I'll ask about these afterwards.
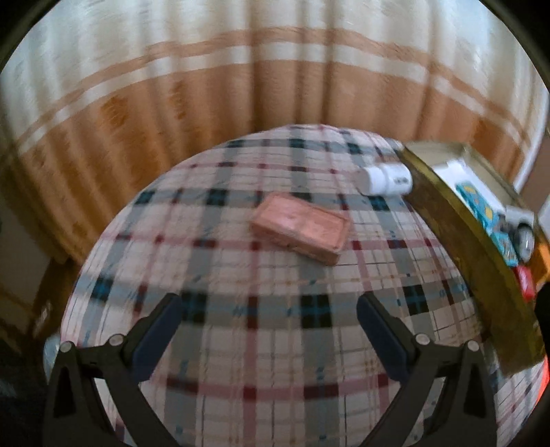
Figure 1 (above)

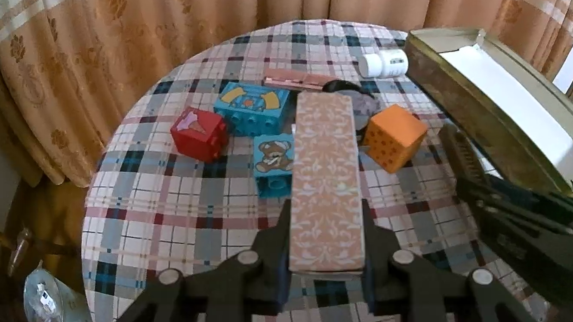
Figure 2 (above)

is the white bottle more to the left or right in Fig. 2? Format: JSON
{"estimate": "right"}
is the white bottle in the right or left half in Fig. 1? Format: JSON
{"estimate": "right"}
